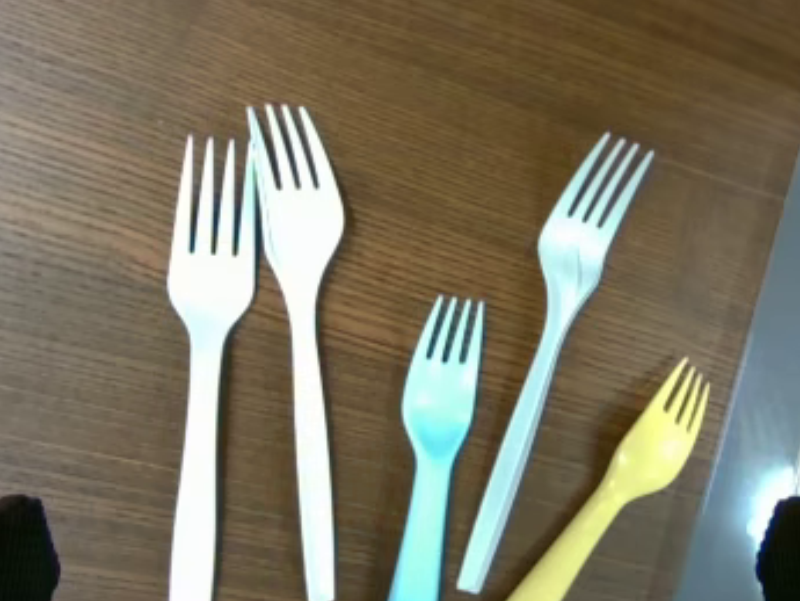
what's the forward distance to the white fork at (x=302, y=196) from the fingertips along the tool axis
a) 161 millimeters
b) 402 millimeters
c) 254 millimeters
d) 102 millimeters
a)
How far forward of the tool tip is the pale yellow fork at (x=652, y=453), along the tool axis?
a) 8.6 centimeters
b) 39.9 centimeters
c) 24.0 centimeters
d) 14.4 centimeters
d)
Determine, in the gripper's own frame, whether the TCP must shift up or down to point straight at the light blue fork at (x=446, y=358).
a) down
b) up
a)
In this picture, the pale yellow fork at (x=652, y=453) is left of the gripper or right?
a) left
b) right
b)
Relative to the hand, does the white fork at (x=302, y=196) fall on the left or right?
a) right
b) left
b)
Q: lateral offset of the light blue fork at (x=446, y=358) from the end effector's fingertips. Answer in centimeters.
Right: 1.2 centimeters
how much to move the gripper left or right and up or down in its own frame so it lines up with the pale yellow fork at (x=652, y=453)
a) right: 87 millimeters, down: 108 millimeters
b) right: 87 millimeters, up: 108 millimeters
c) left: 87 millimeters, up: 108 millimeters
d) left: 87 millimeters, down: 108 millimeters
a)
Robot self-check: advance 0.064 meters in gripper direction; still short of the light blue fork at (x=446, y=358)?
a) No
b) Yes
b)
